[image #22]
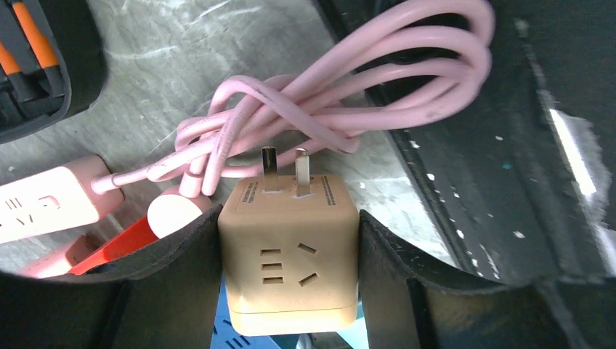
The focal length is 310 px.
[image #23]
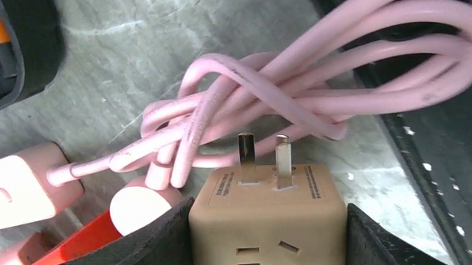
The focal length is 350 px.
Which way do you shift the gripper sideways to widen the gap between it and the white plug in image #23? right
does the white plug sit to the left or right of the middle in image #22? left
